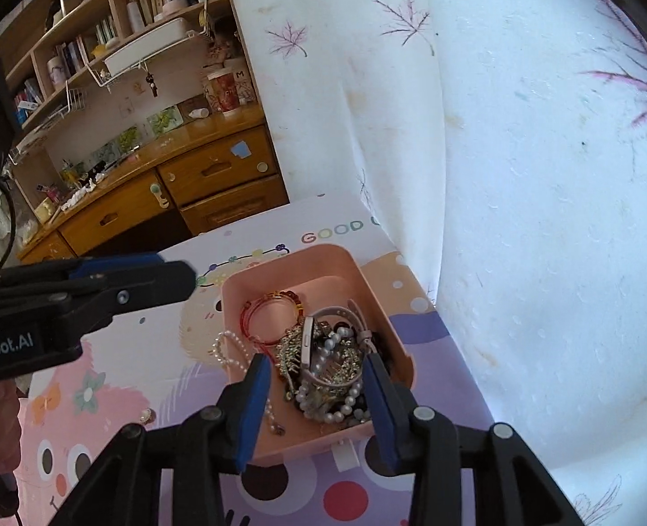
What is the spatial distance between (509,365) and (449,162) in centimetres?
12.6

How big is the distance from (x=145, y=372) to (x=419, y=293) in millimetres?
313

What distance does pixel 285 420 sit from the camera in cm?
19.4

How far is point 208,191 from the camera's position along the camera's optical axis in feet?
2.486

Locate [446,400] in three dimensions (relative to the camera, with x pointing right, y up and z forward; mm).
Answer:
(101, -108, 187)

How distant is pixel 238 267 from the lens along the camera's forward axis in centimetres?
34.0

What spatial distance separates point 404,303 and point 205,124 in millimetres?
907

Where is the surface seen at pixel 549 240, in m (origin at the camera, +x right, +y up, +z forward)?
(0.088, 0.011, 0.080)

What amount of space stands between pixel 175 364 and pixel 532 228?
31.7cm

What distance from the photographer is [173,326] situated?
28.9 centimetres

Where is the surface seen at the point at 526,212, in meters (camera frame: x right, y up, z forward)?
(0.082, 0.023, 0.088)

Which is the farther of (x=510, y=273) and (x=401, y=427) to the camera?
(x=510, y=273)

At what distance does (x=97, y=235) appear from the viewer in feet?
2.345

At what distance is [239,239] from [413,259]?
23.8 cm

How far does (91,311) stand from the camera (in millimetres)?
70

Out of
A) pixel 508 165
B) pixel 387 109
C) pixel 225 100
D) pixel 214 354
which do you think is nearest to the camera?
pixel 508 165

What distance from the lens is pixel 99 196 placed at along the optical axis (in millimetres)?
634

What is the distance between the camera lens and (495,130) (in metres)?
0.085

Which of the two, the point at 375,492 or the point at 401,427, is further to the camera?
the point at 375,492

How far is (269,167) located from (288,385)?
2.243 feet

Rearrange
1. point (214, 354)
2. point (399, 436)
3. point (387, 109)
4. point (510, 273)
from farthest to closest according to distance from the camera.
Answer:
1. point (214, 354)
2. point (387, 109)
3. point (510, 273)
4. point (399, 436)

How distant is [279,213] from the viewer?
1.342 ft

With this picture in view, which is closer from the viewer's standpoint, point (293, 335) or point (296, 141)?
point (293, 335)
